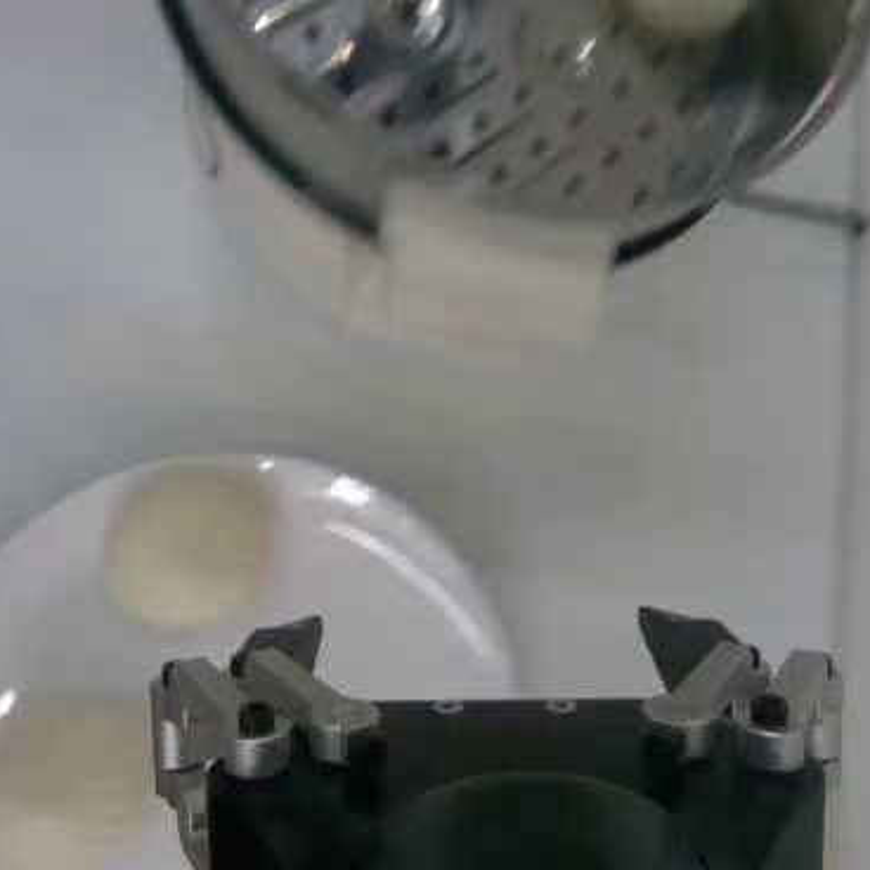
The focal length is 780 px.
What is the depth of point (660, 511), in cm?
49.4
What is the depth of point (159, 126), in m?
0.45
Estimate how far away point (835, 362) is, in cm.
53.5
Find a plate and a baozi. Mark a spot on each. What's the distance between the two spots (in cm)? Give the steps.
Plate: at (377, 568), depth ~ 43.3 cm
Baozi: at (183, 544), depth ~ 40.9 cm
Gap in the image plane ~ 10.1 cm
Depth gap = 43.3 - 40.9 = 2.4 cm
Total distance = sqrt(gap in the image plane**2 + depth gap**2) = sqrt(10.1**2 + 2.4**2) = 10.4 cm
